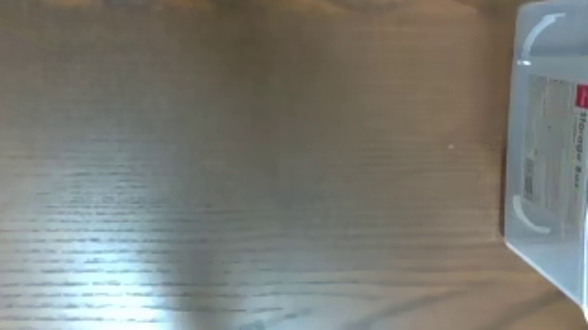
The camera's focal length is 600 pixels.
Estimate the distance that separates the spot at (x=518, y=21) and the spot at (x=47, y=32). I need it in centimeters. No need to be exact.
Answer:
28 cm
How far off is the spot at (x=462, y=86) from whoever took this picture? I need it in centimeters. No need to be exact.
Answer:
The depth is 37 cm.
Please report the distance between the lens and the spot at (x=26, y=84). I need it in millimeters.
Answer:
Maybe 310 mm.
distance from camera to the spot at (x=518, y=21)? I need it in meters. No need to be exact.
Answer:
I'd say 0.37 m.
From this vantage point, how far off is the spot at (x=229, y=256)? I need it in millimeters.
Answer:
361 mm.
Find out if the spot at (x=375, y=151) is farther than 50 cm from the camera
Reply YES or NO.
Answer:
NO
